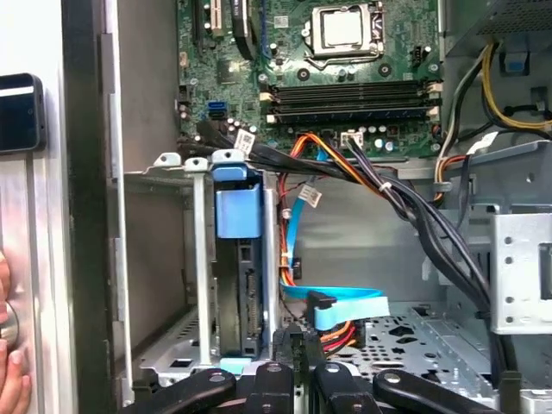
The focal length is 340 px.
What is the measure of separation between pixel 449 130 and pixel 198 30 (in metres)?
0.247

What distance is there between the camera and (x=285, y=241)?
0.871ft

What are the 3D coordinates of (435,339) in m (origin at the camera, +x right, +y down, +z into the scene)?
(0.120, 0.096, 0.253)

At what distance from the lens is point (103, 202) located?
0.571 ft

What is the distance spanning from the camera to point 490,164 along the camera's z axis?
22.9 centimetres

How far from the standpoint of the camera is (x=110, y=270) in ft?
0.580

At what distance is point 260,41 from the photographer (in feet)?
0.978

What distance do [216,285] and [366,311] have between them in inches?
3.25

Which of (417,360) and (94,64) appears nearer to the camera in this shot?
(94,64)

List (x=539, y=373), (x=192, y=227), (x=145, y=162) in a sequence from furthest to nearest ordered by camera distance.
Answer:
(x=192, y=227), (x=145, y=162), (x=539, y=373)

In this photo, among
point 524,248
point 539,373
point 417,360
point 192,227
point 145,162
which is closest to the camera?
point 524,248

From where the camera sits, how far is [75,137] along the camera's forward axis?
173 mm

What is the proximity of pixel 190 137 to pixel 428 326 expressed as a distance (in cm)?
26.5

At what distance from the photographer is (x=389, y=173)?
320mm

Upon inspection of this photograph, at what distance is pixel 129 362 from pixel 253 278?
0.079 meters

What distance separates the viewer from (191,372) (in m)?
0.189

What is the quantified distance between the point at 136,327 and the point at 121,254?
7.0 cm

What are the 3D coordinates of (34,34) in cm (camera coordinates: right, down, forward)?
(-25.6, -18.7, 35.6)

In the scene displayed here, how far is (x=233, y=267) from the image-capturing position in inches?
7.49

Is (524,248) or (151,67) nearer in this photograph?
(524,248)

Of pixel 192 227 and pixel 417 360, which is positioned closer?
pixel 417 360

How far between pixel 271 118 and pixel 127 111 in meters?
0.118

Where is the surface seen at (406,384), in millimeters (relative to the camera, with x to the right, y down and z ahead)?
(41, 54, 106)
